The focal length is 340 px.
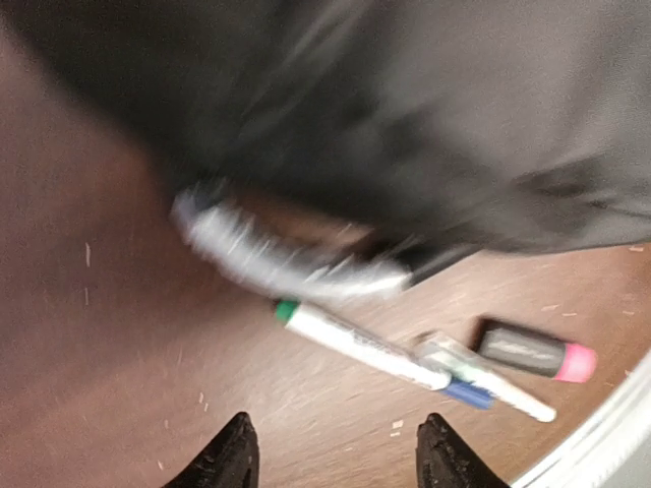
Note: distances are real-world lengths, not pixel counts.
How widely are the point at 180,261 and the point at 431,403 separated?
157mm

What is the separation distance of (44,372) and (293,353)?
148 mm

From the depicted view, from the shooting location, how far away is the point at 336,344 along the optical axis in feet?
0.531

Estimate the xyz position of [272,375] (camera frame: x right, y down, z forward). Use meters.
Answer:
(-0.031, 0.061, 0.163)

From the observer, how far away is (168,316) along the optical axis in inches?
5.91

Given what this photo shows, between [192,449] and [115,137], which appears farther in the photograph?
[192,449]

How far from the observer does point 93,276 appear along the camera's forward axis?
141 mm

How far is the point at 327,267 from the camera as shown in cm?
14.6

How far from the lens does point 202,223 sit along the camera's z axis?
0.438ft

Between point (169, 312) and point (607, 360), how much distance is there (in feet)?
1.057

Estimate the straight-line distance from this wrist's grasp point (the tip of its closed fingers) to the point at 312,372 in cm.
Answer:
7.5

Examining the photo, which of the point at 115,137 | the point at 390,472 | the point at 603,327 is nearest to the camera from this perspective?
the point at 115,137

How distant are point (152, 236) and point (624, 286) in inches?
13.03

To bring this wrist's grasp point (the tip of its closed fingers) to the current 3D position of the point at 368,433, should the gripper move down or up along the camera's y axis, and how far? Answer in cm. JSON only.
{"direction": "down", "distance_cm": 4.9}

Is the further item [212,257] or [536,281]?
[536,281]

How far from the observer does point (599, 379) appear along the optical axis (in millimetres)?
216

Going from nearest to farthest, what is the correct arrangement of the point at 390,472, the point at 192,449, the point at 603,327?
1. the point at 192,449
2. the point at 390,472
3. the point at 603,327

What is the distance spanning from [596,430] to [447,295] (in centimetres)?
23.8

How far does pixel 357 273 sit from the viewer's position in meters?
0.148

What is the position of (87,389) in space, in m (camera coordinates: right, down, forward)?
(-0.135, 0.074, 0.144)

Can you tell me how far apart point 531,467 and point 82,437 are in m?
0.324

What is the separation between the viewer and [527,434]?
204 mm

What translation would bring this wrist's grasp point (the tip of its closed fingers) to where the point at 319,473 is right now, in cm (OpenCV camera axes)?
(-0.9, 7.6, 8.1)

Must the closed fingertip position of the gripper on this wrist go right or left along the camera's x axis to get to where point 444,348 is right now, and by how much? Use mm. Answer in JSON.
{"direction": "right", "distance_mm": 60}

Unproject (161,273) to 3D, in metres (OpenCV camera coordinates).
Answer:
(-0.082, 0.009, 0.148)

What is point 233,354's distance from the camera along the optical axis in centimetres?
15.8

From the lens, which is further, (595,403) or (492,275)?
(595,403)
